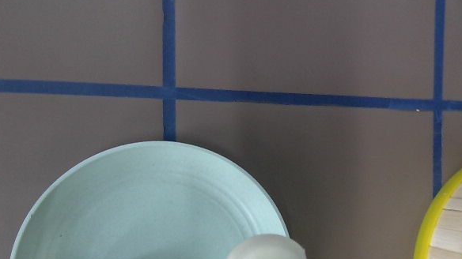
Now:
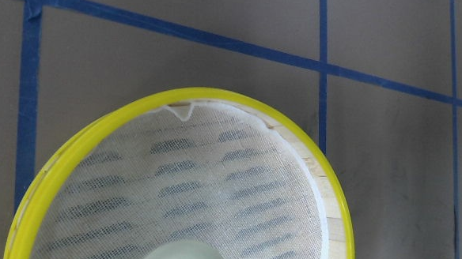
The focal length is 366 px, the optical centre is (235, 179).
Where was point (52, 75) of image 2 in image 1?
[449, 157]
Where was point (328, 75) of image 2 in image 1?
out of view
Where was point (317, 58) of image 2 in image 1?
out of view
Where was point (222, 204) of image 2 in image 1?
out of view
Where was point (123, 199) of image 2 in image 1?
out of view
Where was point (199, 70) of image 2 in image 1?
out of view
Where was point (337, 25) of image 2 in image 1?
out of view
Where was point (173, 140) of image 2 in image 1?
out of view
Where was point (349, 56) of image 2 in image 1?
out of view
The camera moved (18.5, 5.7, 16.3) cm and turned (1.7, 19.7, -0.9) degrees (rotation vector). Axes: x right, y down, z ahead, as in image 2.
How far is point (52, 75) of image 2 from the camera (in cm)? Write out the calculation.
Match in image 1: (449, 157)
Lens distortion: small
With the camera's turn undone = (449, 157) rotated by (-1.7, -19.7, 0.9) degrees = (304, 172)
Shift in x = 304 − 52 = 252 px
Pixels from centre = 304 − 235 = 69 px
Depth = (focal length × move right − pixels from centre × move ahead) / shift = (366 × 18.5 − 69 × 16.3) / 252 = (6771 − 1124.7) / 252 = 5646.3 / 252 = 22.4 cm
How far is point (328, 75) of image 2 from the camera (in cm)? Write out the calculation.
Match in image 1: out of view, so can't triangulate
Depth by eye ≈ 35.1 cm
